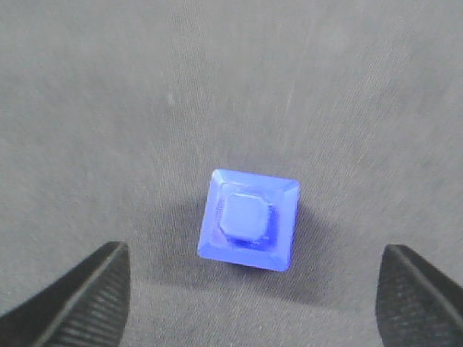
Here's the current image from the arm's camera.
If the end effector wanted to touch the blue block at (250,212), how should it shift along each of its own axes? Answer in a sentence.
In the end effector's own frame, reaching the blue block at (250,212) takes a move of 0.1 in left, 1.0 in down and 3.4 in forward.

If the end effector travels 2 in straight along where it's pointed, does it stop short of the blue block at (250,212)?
Yes.

